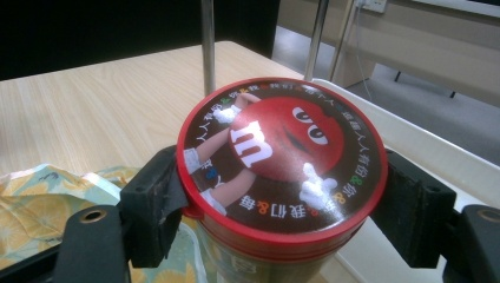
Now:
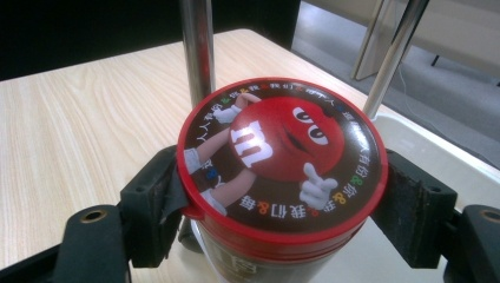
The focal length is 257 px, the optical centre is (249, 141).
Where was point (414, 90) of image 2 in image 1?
[380, 101]
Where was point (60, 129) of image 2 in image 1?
[95, 104]
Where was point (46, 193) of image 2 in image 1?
[94, 138]
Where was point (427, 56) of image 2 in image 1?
[390, 72]
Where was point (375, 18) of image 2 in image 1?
[341, 39]
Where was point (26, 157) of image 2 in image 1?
[74, 119]
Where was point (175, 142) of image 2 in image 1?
[180, 110]
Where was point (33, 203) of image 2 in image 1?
[86, 143]
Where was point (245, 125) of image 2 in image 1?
moved
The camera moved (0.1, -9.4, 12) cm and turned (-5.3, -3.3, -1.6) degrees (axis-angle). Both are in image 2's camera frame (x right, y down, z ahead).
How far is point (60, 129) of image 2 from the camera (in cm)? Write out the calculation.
Same point in image 1: (95, 104)
Lens distortion: small
With the camera's turn undone = (95, 104) rotated by (5.3, 3.3, 1.6) degrees = (113, 77)
Disparity in x = 113 - 60 = 53 px
Pixels from centre = 113 - 249 = -136 px
Depth = (focal length · move right - pixels from centre · move ahead) / disparity = (257 · 0.1 - (-136) · 12) / 53 = (25.7 - (-1632)) / 53 = 1657.7 / 53 = 31.3 cm
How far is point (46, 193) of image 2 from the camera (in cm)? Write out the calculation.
Same point in image 1: (94, 138)
Lens distortion: small
With the camera's turn undone = (94, 138) rotated by (5.3, 3.3, 1.6) degrees = (113, 111)
Disparity in y = 111 - 193 = -82 px
Pixels from centre = 111 - 141 = -30 px
Depth = (focal length · move down - pixels from centre · move ahead) / disparity = (257 · (-9.4) - (-30) · 12) / (-82) = (-2415.8 - (-360)) / (-82) = -2055.8 / (-82) = 25.1 cm
